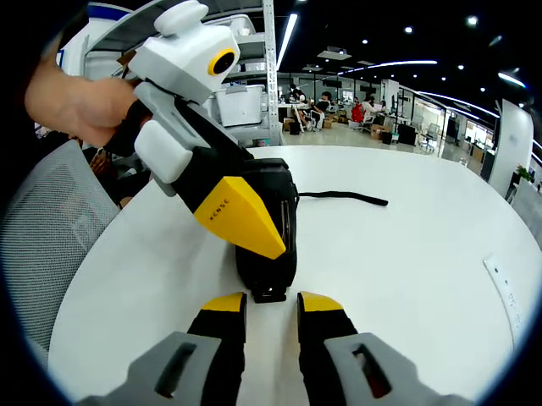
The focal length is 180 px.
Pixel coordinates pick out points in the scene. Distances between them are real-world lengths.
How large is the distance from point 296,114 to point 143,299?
4200mm

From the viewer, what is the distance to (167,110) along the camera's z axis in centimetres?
7.7

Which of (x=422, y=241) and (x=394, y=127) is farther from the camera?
(x=394, y=127)

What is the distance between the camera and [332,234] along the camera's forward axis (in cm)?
18.0

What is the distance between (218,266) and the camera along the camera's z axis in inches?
6.05

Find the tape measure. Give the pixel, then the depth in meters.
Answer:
(269, 272), 0.115 meters

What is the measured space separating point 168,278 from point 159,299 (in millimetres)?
24

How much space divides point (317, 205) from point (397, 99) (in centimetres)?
555.7

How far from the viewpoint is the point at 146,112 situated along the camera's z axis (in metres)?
0.073

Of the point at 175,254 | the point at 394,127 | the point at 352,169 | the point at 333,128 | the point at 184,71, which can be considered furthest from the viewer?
the point at 333,128

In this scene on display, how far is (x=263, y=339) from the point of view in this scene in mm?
99

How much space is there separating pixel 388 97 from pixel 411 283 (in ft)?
20.881

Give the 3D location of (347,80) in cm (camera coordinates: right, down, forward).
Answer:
(240.2, -420.3, 438.0)

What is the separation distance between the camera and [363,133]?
13.184 feet

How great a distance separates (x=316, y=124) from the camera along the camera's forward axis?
12.635ft

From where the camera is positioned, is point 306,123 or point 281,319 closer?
point 281,319

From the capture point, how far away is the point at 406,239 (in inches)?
6.39

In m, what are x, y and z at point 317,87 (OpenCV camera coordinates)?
(1.365, -3.866, 4.619)
